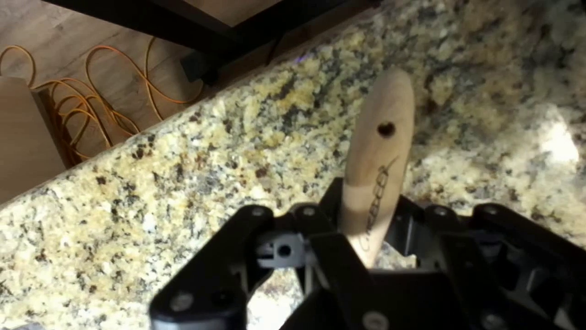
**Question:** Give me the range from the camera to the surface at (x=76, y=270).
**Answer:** The depth of the surface at (x=76, y=270) is 0.246 m.

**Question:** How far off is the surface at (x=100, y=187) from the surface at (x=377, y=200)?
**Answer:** A string stretched from the surface at (x=377, y=200) to the surface at (x=100, y=187) would measure 0.189 m.

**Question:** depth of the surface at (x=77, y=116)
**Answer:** In this image, the depth of the surface at (x=77, y=116) is roughly 1.256 m.

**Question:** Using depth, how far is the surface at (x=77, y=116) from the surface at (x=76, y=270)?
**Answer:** The real-world distance between the surface at (x=77, y=116) and the surface at (x=76, y=270) is approximately 1.231 m.

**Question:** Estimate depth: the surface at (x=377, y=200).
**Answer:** The surface at (x=377, y=200) appears at a camera distance of 0.145 m.

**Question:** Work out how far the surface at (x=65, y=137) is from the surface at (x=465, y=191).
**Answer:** The surface at (x=65, y=137) and the surface at (x=465, y=191) are 1.467 m apart.

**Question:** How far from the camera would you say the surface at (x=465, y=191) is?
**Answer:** In this image, the depth of the surface at (x=465, y=191) is roughly 0.176 m.

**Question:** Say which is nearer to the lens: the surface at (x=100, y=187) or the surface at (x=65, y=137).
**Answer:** Looking at the surface at (x=100, y=187) and the surface at (x=65, y=137), the camera sits closer to the surface at (x=100, y=187).

